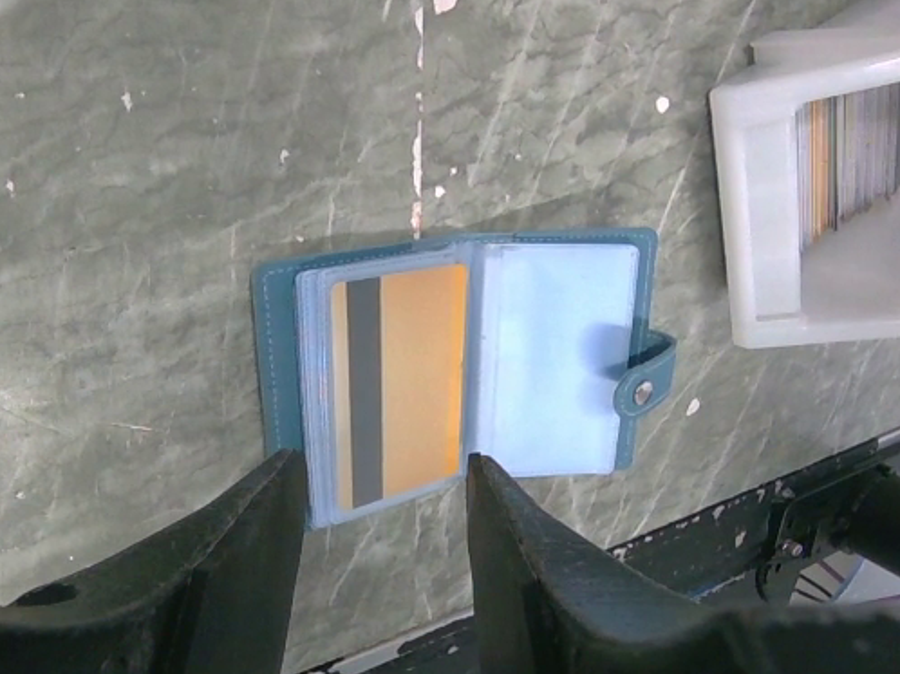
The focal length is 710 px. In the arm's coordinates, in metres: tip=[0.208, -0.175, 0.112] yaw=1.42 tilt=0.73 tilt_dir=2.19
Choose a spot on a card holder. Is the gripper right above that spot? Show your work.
Card holder: at (412, 356)
Where the gripper would land: (259, 342)
Gap right in the picture ≈ 0.053 m
Gap up in the picture ≈ -0.013 m
Picture right, in the arm's axes = (cos(yaw), sin(yaw)) = (cos(1.42), sin(1.42)) = (0.150, 0.989)
Picture up, in the arm's axes = (-sin(yaw), cos(yaw)) = (-0.989, 0.150)
Move = gap right × picture right + gap up × picture up = 0.053 × (0.150, 0.989) + (-0.013) × (-0.989, 0.150) = (0.021, 0.050) m
Goal = tip + move = (0.208, -0.175) + (0.021, 0.050) = (0.229, -0.125) m
Length of the move = √(0.021² + 0.050²) = 0.054 m
Lined up (within 0.02 m)? 0.054 ≥ 0.02, so no
